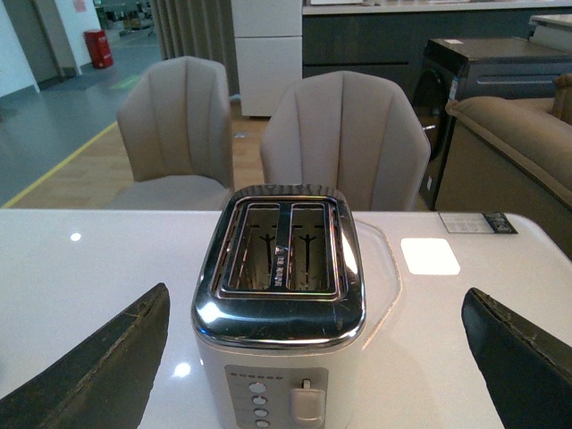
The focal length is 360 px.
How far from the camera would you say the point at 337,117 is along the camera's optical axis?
1.11 meters

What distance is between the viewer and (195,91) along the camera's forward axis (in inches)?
53.78

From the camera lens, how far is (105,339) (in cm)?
7.5

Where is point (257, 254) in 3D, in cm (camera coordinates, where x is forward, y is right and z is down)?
(47.1, -3.7, 4.7)

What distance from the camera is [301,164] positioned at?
115.2 cm

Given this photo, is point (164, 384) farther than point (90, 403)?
Yes

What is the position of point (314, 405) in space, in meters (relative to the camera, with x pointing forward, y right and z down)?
(0.289, 0.023, 0.152)

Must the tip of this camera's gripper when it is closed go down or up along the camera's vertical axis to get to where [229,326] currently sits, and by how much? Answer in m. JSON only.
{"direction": "down", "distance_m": 0.063}

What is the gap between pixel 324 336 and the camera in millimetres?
268

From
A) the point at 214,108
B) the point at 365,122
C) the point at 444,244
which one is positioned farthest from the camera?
the point at 214,108

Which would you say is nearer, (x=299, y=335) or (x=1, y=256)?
(x=299, y=335)

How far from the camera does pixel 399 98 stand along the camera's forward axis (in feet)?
3.49

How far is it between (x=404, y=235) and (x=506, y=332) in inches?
25.15

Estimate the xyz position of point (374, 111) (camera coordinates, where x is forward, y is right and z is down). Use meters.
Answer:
(1.082, 0.271, -0.327)

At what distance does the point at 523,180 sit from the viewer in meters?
1.25

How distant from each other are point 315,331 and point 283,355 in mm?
30

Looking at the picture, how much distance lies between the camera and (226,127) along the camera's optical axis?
1.36 metres

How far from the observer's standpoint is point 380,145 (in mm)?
1106

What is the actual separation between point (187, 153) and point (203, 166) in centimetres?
8.6

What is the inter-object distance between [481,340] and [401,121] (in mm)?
1047

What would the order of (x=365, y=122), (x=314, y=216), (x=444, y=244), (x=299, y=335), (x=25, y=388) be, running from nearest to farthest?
(x=25, y=388), (x=299, y=335), (x=314, y=216), (x=444, y=244), (x=365, y=122)

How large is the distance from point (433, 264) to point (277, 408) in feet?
1.39

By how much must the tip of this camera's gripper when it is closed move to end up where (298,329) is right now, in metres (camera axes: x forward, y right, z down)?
(0.173, 0.002, 0.063)

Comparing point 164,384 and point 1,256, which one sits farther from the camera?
point 1,256

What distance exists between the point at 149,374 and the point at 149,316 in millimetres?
15

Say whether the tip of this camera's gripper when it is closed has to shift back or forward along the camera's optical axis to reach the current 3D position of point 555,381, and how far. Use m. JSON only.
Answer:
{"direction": "back", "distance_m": 0.031}

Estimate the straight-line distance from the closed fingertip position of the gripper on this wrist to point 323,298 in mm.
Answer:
206
